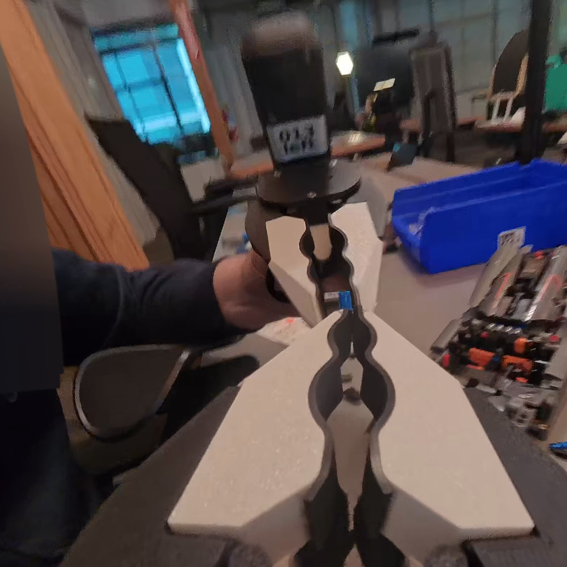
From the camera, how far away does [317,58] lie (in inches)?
9.54

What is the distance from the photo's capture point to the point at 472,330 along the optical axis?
13.98 inches

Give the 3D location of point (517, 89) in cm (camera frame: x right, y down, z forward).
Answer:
(166.9, -134.3, 272.1)

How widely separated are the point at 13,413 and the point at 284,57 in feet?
1.024

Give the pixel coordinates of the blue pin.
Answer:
(346, 300)

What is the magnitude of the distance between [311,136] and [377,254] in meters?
0.110

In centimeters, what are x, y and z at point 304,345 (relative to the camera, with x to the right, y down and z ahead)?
(0.7, 1.8, 10.9)

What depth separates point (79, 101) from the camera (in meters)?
4.926

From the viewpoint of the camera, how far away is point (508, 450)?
2.60 inches

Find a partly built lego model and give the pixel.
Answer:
(521, 328)

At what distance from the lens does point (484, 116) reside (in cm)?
413.5

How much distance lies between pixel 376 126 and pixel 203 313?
4.753 m

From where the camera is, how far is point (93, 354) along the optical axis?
0.389 m

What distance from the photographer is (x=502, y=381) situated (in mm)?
276

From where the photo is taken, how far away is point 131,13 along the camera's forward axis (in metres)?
5.712
